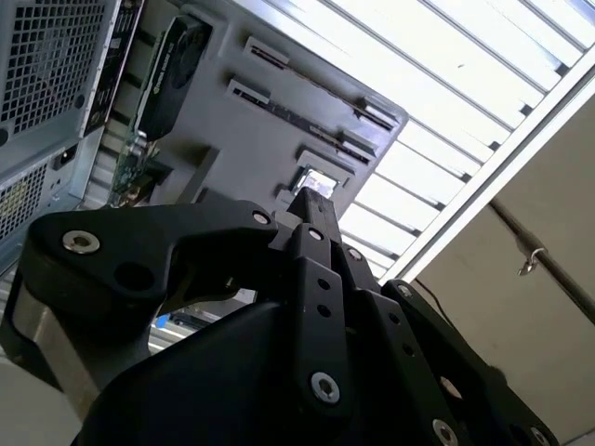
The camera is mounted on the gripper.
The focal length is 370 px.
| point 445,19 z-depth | 297mm |
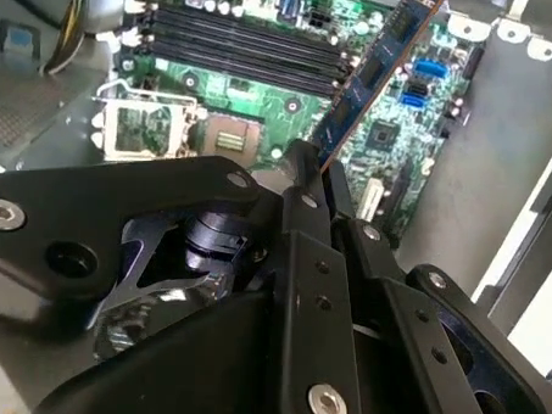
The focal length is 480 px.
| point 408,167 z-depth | 372mm |
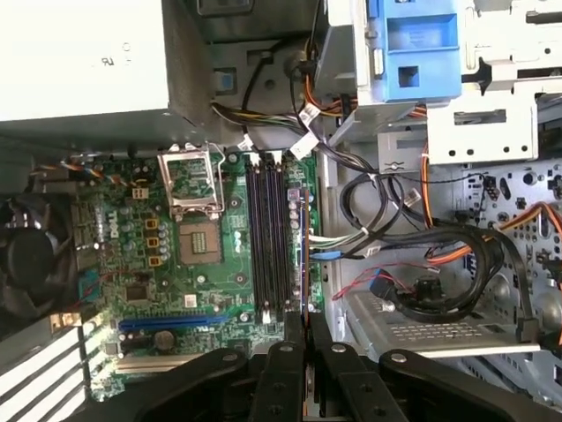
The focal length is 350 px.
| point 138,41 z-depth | 194mm |
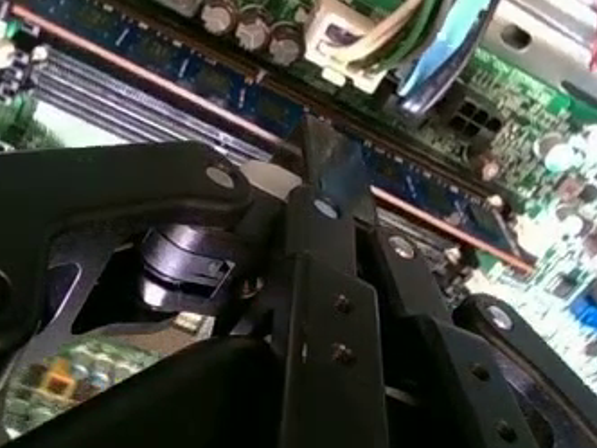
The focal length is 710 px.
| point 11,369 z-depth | 70mm |
